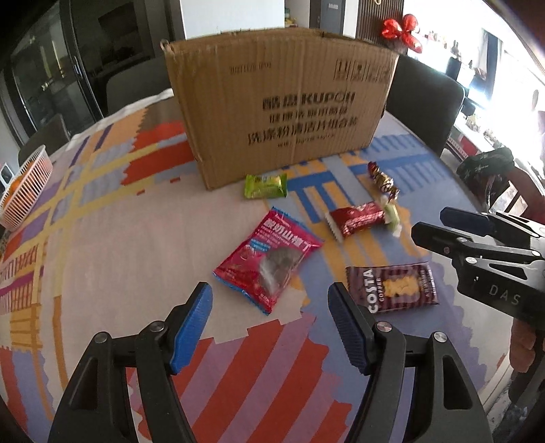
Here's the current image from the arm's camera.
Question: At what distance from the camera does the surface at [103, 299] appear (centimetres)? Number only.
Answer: 15.5

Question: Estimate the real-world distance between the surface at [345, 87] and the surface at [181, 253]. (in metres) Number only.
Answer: 0.227

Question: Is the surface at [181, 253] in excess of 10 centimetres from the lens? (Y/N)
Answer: Y

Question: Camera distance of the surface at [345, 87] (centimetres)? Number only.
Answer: 16.1

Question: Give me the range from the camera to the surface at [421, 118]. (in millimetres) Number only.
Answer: 477

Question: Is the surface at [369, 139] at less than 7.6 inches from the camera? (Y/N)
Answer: N

